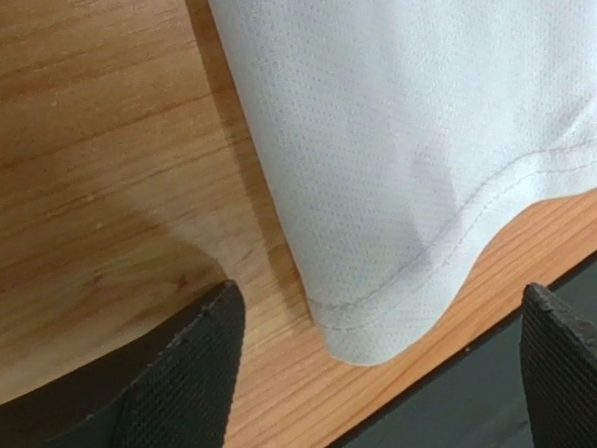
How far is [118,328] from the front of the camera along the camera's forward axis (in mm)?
142

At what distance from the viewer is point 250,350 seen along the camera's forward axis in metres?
0.167

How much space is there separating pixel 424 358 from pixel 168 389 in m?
0.124

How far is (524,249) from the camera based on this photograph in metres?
0.219

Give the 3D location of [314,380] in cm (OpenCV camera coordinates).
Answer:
(0.5, 4.1, 18.6)

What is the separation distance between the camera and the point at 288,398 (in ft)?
0.600

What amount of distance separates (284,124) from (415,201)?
4.2 cm

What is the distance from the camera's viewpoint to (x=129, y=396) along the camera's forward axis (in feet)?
0.296

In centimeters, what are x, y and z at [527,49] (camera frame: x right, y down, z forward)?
(5.6, -4.3, 16.6)

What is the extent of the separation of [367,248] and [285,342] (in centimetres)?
3.5

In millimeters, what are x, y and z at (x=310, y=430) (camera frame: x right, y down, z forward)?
(4, 57, 195)

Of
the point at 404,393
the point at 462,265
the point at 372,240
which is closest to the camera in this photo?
the point at 372,240

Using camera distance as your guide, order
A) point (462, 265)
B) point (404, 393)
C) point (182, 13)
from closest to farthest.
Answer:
point (182, 13), point (462, 265), point (404, 393)

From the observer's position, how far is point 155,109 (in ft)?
0.410

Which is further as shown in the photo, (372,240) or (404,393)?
(404,393)

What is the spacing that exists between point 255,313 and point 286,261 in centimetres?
1.4

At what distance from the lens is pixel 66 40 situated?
0.111 meters

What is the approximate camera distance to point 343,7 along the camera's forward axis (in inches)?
4.96

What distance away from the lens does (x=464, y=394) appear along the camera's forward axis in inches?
9.19

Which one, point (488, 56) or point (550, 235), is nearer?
point (488, 56)

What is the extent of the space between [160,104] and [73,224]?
0.026 m

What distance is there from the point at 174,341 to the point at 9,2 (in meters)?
0.055
